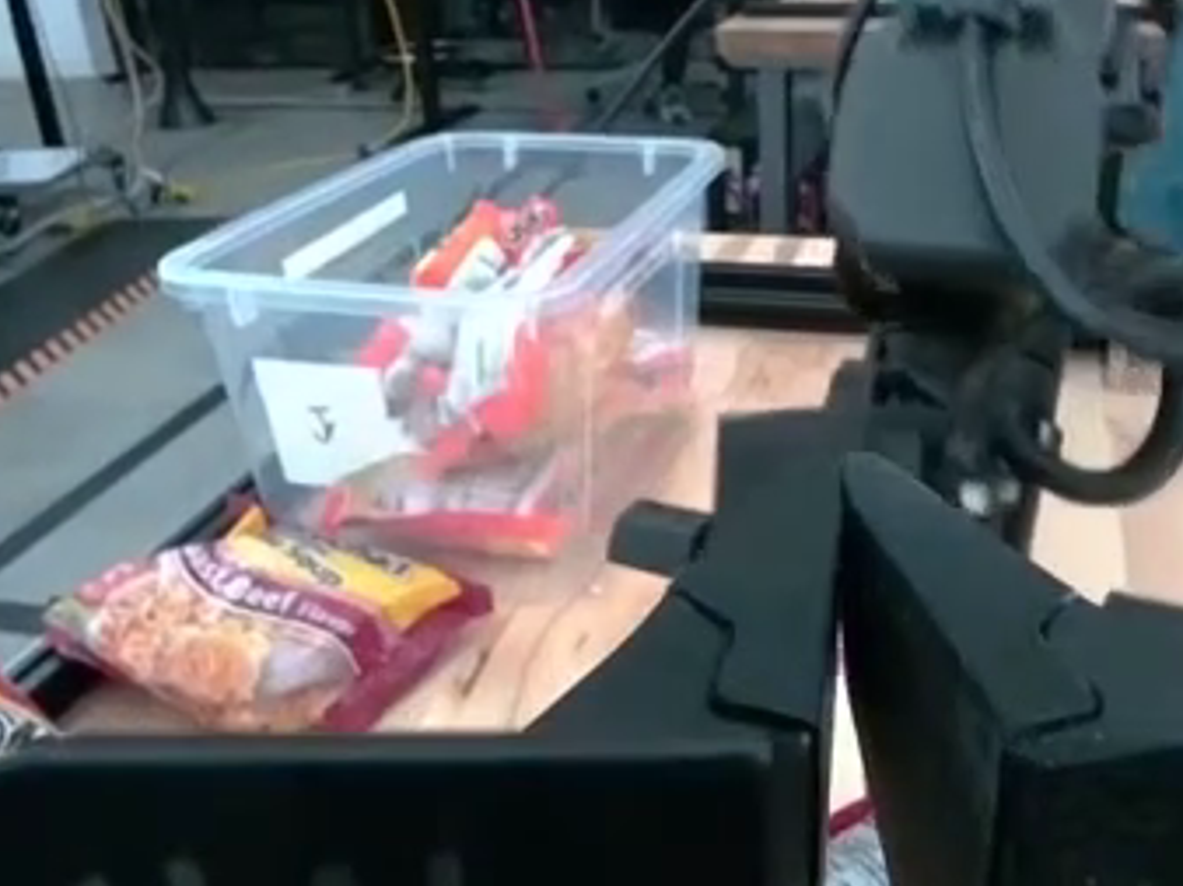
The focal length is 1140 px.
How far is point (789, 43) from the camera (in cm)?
230.3
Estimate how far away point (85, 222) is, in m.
4.301
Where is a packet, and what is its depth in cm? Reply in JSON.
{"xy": [278, 632], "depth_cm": 43.4}
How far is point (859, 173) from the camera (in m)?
0.276
